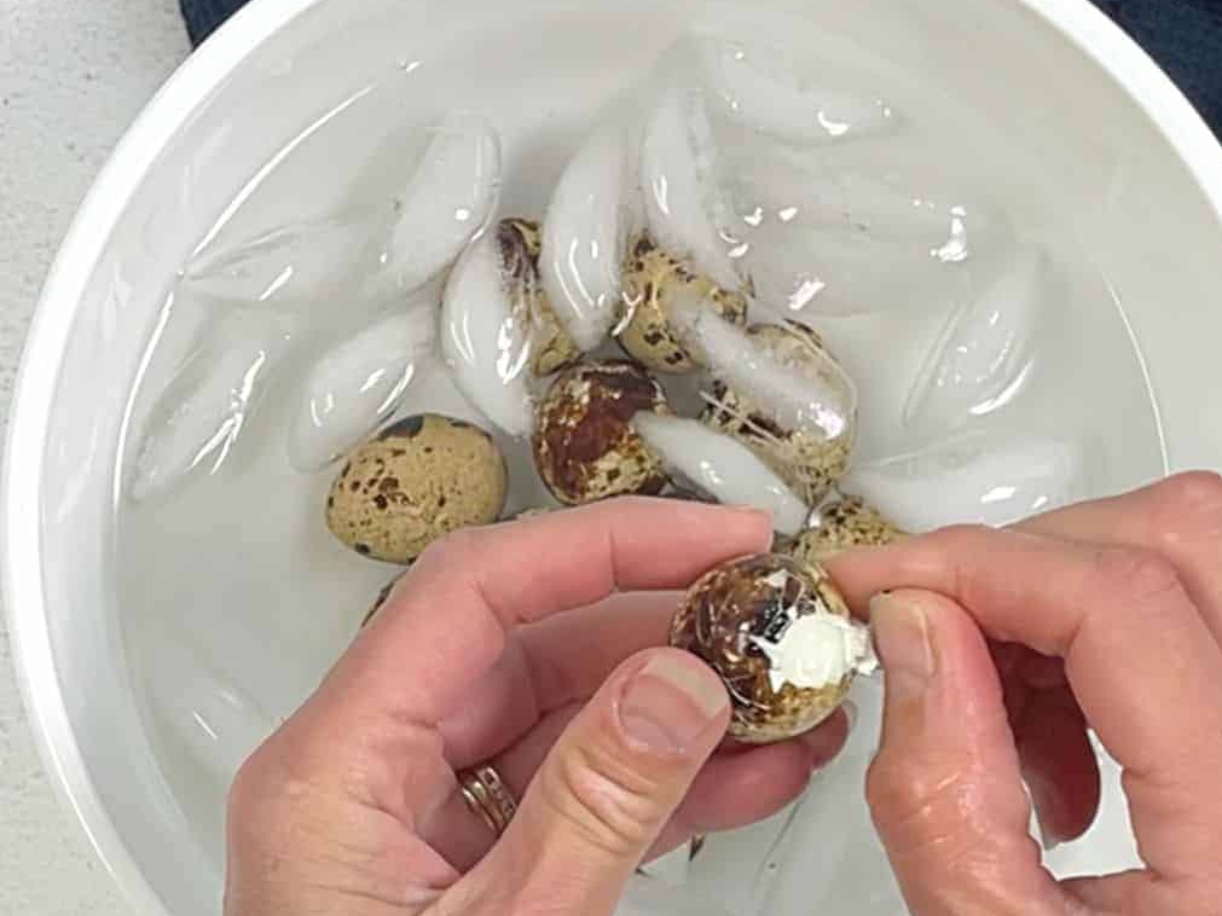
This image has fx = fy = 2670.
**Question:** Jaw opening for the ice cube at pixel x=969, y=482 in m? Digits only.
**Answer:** 0.015

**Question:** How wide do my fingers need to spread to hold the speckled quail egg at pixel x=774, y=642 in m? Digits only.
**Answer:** 0.028

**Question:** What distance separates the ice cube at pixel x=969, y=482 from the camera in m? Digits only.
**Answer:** 0.482

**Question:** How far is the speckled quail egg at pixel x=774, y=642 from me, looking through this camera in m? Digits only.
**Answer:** 0.395

